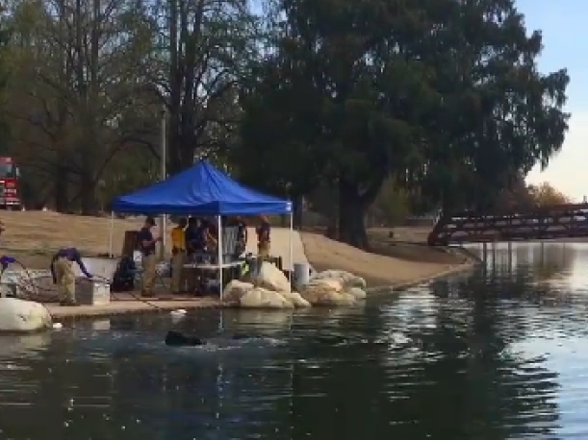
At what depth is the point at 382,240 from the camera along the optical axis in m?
59.9

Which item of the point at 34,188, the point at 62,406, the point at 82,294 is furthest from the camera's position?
the point at 34,188

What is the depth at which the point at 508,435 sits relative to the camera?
32.6ft

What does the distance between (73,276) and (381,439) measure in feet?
40.1

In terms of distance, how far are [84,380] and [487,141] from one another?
37.3 metres

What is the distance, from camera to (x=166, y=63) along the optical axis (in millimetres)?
48075

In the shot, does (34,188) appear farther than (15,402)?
Yes

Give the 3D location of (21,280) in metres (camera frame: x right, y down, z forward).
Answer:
(-5.31, 1.17, 21.64)

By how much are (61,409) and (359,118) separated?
115 ft

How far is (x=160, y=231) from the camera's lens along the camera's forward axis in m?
27.5

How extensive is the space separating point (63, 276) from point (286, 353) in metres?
7.07

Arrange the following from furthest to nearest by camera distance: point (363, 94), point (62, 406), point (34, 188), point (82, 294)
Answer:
point (34, 188)
point (363, 94)
point (82, 294)
point (62, 406)

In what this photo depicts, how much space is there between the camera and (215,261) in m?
24.4

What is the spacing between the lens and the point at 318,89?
4759 centimetres

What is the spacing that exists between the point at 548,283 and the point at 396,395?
21438mm

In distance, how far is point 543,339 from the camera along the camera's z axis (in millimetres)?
17221

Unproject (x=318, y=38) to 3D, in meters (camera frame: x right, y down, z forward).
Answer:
(1.03, -7.80, 48.09)

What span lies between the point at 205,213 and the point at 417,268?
18.5 metres

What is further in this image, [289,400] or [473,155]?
[473,155]

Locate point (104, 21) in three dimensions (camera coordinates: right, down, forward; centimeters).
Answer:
(-815, -855, 4784)

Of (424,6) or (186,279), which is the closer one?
(186,279)

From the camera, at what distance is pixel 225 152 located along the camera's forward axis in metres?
50.6

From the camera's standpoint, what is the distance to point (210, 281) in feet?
79.8
